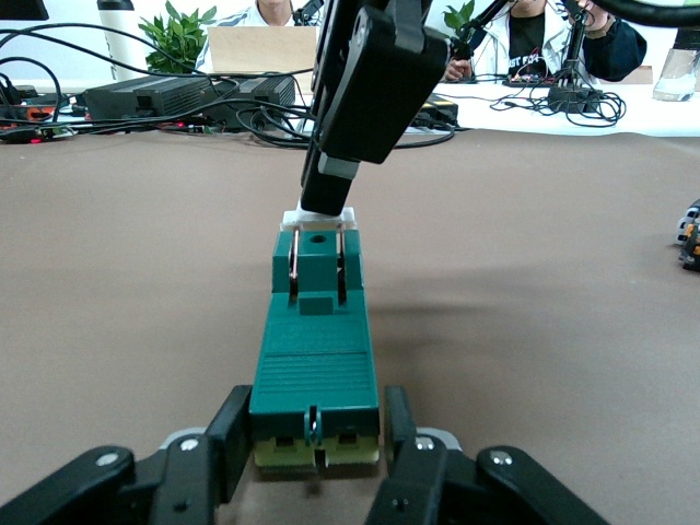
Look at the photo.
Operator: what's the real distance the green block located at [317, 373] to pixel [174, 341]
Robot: 0.099 meters
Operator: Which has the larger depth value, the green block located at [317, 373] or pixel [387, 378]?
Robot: Pixel [387, 378]
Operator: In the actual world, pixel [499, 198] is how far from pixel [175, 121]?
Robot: 0.480 meters
